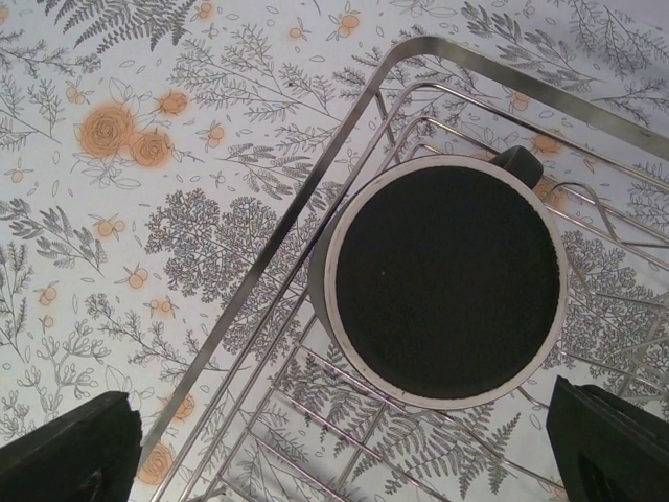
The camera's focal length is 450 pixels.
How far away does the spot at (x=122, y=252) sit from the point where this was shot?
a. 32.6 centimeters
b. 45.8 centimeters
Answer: a
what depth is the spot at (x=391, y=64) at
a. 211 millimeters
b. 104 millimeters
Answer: a
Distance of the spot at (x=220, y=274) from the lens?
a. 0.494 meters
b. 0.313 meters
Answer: b
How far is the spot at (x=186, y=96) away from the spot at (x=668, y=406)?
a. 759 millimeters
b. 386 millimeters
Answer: b
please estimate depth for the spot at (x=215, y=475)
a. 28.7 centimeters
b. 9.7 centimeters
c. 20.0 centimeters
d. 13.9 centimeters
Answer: a
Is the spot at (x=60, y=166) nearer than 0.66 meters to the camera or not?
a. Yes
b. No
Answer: a
